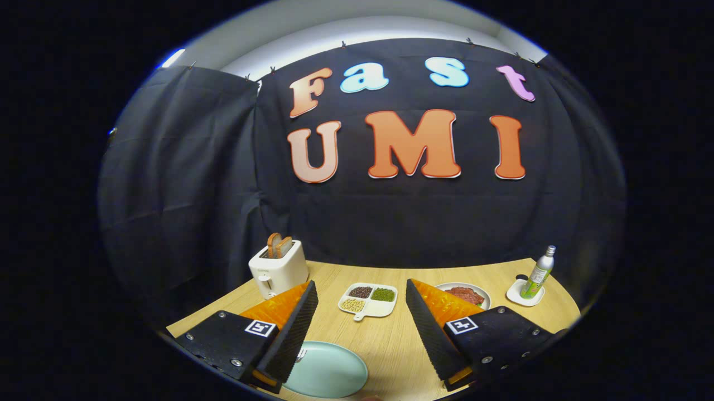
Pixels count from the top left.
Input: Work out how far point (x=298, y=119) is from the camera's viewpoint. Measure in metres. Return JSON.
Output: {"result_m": 0.798}
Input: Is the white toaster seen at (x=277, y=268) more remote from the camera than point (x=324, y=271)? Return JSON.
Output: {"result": false}
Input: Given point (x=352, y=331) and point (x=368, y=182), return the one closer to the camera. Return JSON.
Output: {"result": "point (x=352, y=331)"}
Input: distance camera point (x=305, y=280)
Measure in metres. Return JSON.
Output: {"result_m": 0.591}
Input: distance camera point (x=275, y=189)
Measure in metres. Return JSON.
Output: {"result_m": 0.950}
